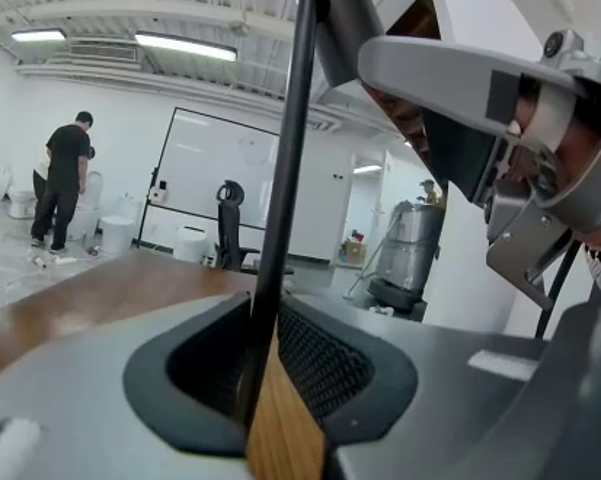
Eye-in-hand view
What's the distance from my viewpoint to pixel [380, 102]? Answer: 226 centimeters
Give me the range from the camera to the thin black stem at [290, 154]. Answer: 9 centimeters
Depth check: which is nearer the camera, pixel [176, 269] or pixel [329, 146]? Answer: pixel [176, 269]
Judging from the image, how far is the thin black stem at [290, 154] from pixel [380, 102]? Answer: 285 centimeters
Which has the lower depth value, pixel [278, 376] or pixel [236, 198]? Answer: pixel [278, 376]
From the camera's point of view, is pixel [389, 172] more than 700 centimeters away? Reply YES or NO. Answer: NO
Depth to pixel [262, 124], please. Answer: 319 centimeters
